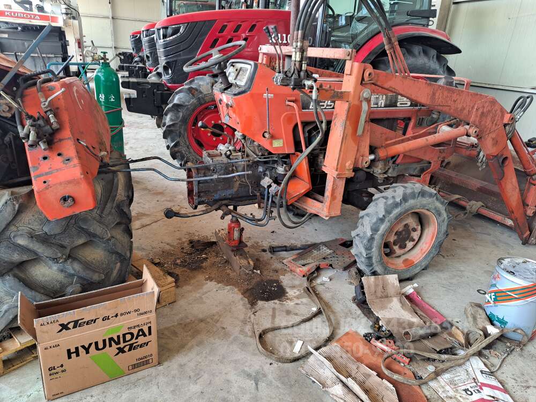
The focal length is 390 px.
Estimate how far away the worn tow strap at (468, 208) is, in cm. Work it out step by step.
Edges: (448, 203), (483, 204)
Actual size ≈ 35.5 cm
Size in pixels = sqrt((483 - 448)^2 + (204 - 203)^2) = 35 px
Depth = focal length * actual size / size in pixels = 390 * 35.5 / 35 = 395.6 cm
